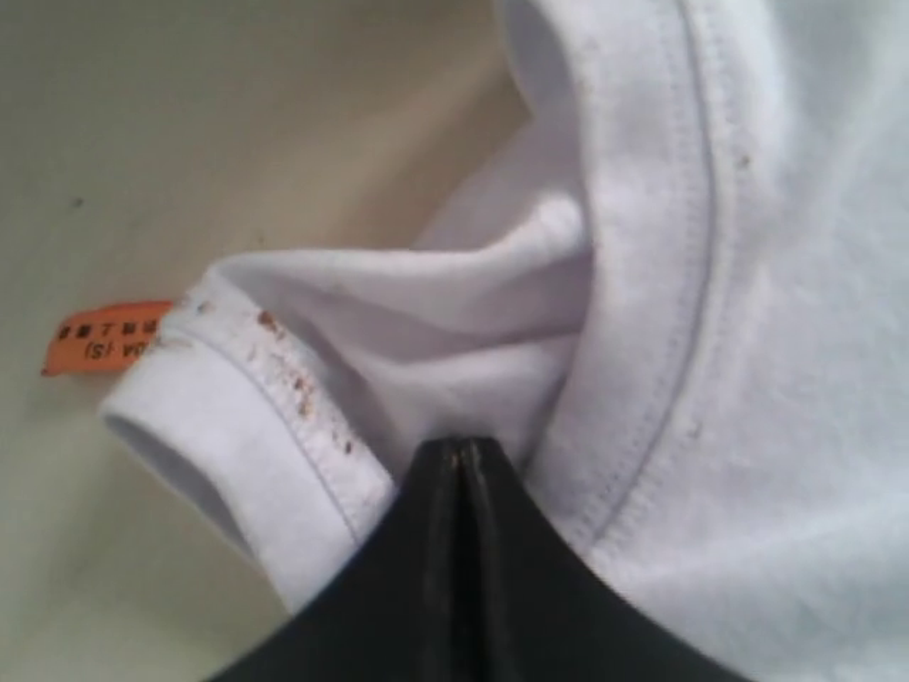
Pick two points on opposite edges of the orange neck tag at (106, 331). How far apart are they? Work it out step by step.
True size ≈ 1.4 cm
Edge pixels: (105, 306), (109, 373)
Size in pixels = √((109 - 105)² + (373 - 306)²) = 67 px
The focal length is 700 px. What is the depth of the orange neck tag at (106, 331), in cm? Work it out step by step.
Distance = focal length × true size / size in pixels = 700 × 1.4 / 67 = 14.6 cm
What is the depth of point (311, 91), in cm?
14.3
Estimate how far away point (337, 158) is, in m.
0.14
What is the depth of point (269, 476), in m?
0.12
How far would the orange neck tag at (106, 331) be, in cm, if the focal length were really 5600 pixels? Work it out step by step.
Distance = focal length × true size / size in pixels = 5600 × 1.4 / 67 = 117.0 cm
